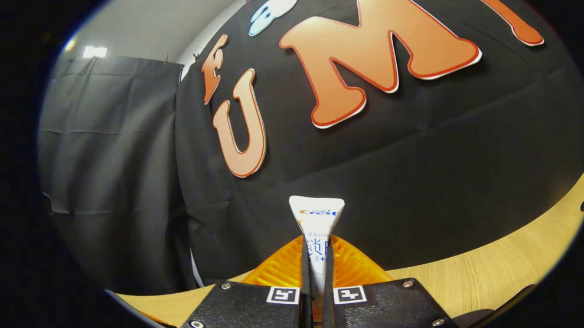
Prompt: Pick the farther one: the tube @ x=317, y=225 or the spot at x=419, y=82.
Response: the spot at x=419, y=82

Prompt: Give me the range from the camera to the spot at x=219, y=72. Use cm.
Response: about 65.9 cm

Prompt: So which is further, the spot at x=462, y=89 or the spot at x=184, y=200?
Response: the spot at x=184, y=200

Prompt: Please estimate how far the spot at x=462, y=89 lies from the tube @ x=317, y=225. Use cm.
Response: about 30.0 cm

Prompt: Depth to the spot at x=478, y=149, please. Use cm.
Response: about 17.9 cm

Prompt: How far does the camera sit from the spot at x=397, y=133, in cm?
Response: about 26.7 cm

Prompt: the depth at the spot at x=419, y=33, in cm?
Response: about 19.1 cm

